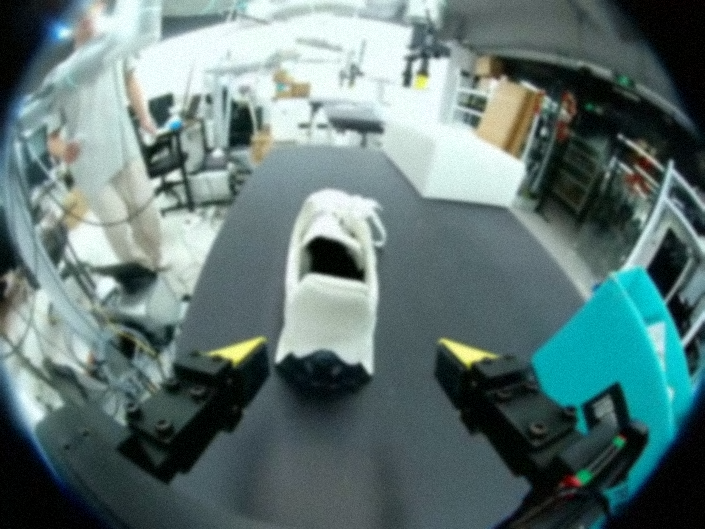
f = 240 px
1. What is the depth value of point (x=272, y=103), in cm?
327.9
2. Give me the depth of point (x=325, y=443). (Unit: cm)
15.3
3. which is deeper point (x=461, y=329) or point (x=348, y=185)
point (x=348, y=185)
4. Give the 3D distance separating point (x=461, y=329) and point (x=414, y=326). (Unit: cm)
6.1
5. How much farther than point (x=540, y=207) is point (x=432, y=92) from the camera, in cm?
90.2
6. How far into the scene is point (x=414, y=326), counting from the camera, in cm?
25.3
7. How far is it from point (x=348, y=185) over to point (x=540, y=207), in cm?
371.3
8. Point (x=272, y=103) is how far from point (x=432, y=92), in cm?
310.3
